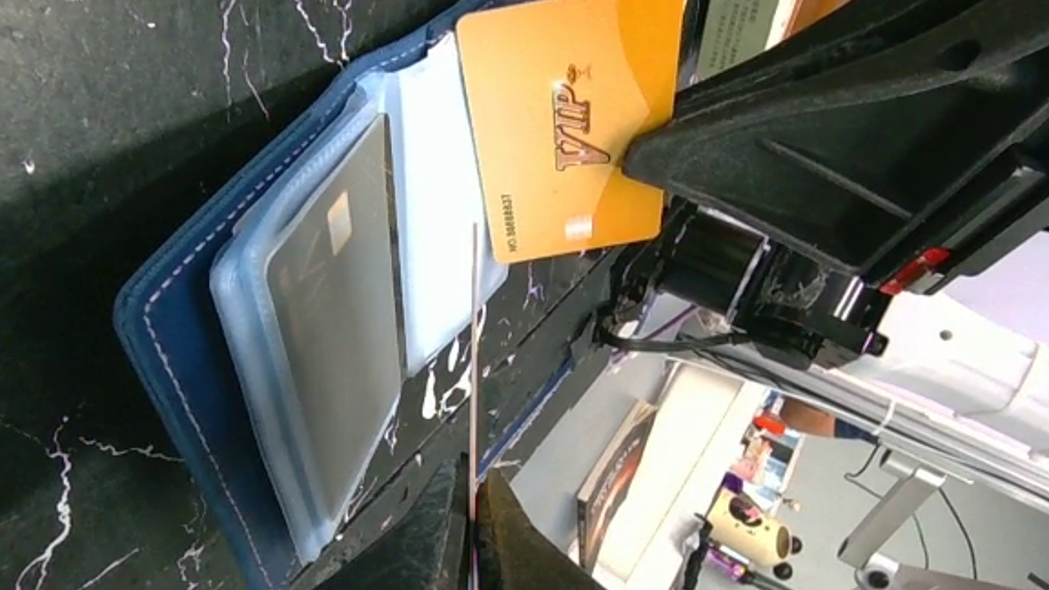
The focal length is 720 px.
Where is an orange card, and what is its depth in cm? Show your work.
Pixel: (572, 73)
Endpoints: (475, 139), (671, 106)
Size in the image = sqrt((671 - 475)^2 + (139 - 106)^2) = 199 px
Actual size ≈ 5.3 cm
Distance from the camera = focal length * actual size / size in the image = 720 * 5.3 / 199 = 19.2 cm
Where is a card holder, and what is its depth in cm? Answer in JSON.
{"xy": [168, 325], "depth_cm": 11.0}
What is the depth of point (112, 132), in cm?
11.0
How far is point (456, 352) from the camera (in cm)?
27.1
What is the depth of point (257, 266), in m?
0.110
